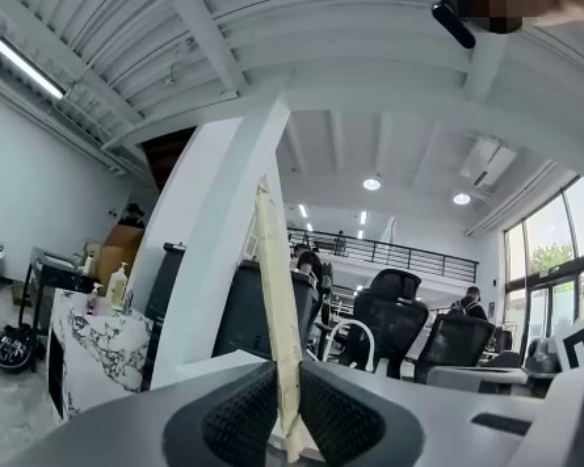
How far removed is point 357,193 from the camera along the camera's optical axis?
21.670 ft

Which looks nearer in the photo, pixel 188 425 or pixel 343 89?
pixel 188 425

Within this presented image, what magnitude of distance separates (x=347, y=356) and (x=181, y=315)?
943 mm

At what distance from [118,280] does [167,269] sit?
1.339 feet

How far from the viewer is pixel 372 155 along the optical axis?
226.67 inches

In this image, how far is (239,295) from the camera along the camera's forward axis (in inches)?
45.50

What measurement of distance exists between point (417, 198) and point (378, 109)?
19.268ft

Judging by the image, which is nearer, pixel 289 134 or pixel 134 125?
pixel 134 125

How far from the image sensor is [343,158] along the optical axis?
6195mm

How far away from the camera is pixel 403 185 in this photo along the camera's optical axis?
20.219 ft

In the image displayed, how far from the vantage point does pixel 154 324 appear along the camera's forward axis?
3.947 feet

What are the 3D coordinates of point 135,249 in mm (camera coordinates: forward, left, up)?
(1521, 1417, -101)

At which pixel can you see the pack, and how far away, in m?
(277, 312), 0.102 m

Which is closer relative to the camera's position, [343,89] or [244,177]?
[244,177]

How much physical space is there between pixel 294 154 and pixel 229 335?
6.23 metres

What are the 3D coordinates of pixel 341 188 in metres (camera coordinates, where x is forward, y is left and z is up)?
(6.765, -1.701, 1.580)

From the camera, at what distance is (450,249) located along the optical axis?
18.253 feet

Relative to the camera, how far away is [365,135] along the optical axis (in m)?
5.32
